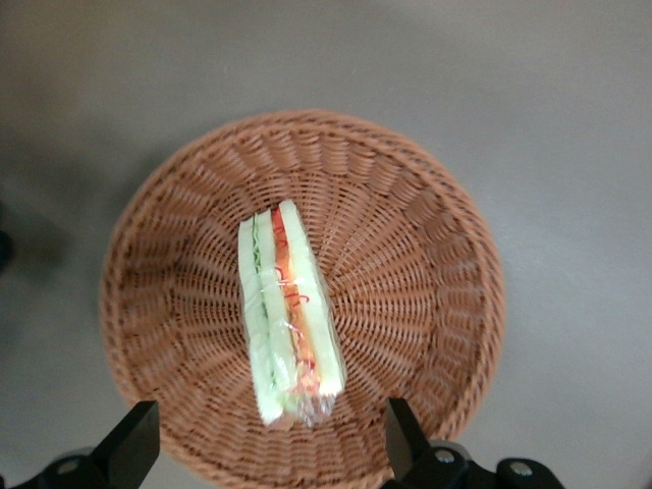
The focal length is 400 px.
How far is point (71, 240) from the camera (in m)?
0.33
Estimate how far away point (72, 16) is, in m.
0.32
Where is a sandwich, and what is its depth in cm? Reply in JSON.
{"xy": [287, 310], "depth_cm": 24.3}
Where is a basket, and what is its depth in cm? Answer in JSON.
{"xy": [418, 275], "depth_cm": 32.6}
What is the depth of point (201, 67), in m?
0.32
